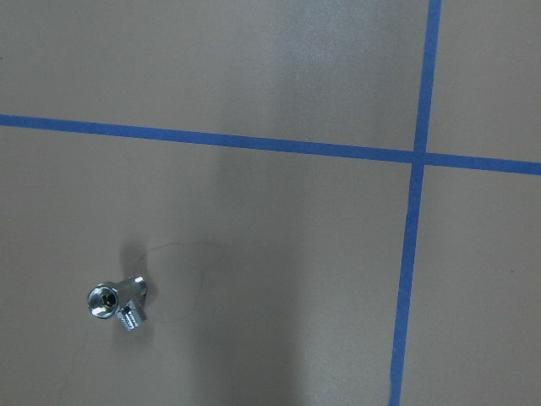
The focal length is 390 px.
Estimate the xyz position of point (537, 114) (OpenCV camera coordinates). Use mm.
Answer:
(215, -70, 314)

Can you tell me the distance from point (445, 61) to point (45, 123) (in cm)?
35.3

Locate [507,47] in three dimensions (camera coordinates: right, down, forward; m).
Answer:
(0.193, -0.125, 0.317)

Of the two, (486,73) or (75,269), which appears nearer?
(486,73)

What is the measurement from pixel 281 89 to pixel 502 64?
0.596 feet

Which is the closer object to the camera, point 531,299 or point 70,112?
point 531,299

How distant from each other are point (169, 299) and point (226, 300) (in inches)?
1.97

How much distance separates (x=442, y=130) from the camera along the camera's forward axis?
32.0cm

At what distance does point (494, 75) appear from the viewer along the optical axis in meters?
0.32

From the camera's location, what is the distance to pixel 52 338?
1.141 ft

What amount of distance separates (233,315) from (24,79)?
0.28 metres

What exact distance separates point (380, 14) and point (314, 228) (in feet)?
0.62

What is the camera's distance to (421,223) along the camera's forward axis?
0.32 m

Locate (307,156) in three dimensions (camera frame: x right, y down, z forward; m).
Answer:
(0.031, -0.038, 0.331)

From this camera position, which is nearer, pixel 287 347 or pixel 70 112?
pixel 287 347

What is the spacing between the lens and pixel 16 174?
35.5cm

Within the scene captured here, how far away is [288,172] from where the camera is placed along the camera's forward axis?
0.33 m

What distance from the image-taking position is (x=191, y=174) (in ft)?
1.11

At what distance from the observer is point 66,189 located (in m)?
0.35

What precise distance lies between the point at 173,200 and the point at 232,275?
8.3 cm

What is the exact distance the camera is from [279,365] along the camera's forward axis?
1.079 feet
